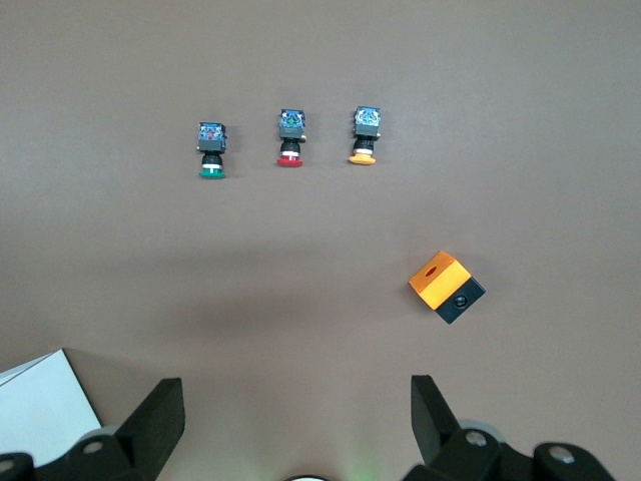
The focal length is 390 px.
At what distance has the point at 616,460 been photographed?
2.185 feet

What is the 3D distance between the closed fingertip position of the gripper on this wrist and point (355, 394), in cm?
53.5

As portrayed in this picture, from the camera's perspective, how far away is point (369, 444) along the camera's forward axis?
672 mm

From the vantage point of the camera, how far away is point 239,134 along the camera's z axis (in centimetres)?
58.8

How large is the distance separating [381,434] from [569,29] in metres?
0.70

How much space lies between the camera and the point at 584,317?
0.62 meters

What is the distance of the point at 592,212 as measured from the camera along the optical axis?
0.59 m

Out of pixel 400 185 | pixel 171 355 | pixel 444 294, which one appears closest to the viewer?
pixel 444 294

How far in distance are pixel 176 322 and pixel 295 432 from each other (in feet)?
0.92

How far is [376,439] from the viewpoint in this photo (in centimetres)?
67.0

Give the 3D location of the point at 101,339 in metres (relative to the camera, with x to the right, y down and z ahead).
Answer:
(-0.373, 0.164, 0.648)

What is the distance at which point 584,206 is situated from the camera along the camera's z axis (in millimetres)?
594

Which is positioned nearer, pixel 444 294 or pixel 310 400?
pixel 444 294

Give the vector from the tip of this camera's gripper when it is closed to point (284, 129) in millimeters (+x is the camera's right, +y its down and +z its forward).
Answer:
(-44, -221, 393)

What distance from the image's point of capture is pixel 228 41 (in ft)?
1.86

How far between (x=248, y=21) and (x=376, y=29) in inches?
7.30

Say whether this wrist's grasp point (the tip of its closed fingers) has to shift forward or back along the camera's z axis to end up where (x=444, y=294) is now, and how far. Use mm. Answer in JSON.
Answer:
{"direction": "forward", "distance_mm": 381}

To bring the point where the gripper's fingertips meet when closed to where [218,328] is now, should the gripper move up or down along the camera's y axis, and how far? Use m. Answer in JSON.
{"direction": "down", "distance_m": 0.083}

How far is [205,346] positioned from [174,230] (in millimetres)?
198

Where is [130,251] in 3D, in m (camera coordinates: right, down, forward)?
(-0.310, 0.014, 0.622)

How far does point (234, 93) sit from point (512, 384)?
2.126ft

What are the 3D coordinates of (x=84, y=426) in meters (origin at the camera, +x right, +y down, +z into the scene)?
(-0.393, 0.304, 0.633)

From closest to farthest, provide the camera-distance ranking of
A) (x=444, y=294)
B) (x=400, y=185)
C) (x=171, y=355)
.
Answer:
1. (x=444, y=294)
2. (x=400, y=185)
3. (x=171, y=355)

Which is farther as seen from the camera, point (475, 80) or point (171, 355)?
point (171, 355)

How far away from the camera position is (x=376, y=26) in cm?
55.8

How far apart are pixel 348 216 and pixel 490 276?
0.25 metres
